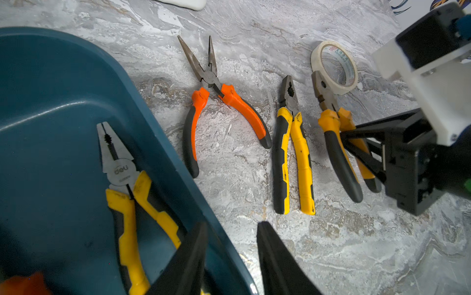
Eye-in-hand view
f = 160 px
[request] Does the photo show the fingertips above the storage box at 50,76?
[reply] No.
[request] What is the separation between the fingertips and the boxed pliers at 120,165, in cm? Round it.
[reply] 11 cm.
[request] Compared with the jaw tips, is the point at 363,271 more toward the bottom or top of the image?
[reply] Bottom.
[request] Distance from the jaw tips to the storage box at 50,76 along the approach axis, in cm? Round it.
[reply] 7 cm.
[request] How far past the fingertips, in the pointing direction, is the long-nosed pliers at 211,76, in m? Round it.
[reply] 0.14 m.
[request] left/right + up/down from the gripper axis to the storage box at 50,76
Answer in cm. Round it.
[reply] Left: 14 cm, up: 7 cm.
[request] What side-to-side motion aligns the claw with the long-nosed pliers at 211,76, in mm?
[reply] Left: 24 mm.
